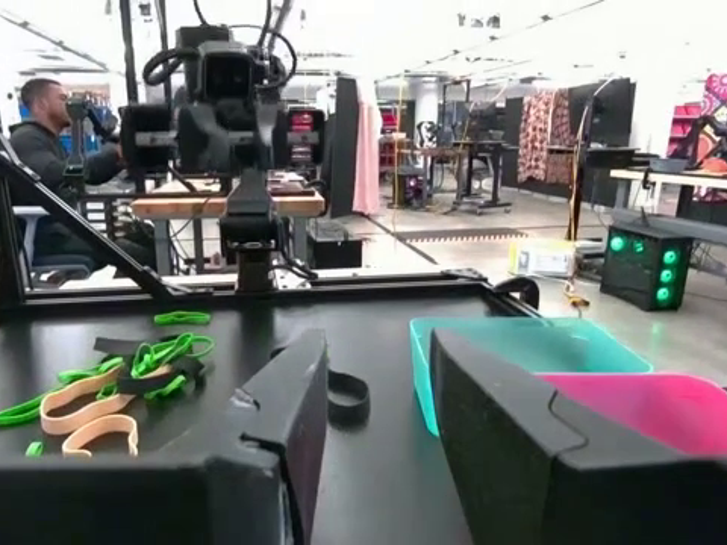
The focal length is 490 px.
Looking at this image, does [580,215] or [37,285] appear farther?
[580,215]

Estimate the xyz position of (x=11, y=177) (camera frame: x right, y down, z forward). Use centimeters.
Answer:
(-46.7, -12.6, 61.5)

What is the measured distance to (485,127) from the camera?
496.7 centimetres

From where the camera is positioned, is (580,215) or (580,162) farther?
(580,215)

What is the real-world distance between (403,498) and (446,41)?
5059 mm

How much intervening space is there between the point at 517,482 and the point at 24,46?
437.8 cm

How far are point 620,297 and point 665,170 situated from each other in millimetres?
859

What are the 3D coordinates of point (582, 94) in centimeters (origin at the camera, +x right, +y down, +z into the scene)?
(165.0, -135.1, 390.2)

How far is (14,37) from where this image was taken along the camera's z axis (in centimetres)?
325.2

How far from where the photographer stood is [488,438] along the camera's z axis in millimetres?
79

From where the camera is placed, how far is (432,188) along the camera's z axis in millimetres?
5227

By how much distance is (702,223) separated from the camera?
3.127 meters

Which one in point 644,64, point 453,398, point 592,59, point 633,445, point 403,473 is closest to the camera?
point 633,445

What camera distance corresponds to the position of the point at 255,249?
2.368 ft

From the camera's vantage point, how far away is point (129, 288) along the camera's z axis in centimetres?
70.5

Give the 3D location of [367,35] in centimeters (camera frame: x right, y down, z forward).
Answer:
(2.6, -213.2, 447.0)

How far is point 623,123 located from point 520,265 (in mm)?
1228

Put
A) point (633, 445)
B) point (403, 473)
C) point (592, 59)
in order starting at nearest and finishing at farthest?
1. point (633, 445)
2. point (403, 473)
3. point (592, 59)

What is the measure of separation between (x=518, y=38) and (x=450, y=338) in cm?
544.2

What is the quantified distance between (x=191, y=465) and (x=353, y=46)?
4878 mm

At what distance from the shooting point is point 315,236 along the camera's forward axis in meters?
2.157

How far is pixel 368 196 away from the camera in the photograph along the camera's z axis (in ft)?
14.404

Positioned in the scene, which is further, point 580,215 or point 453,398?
point 580,215
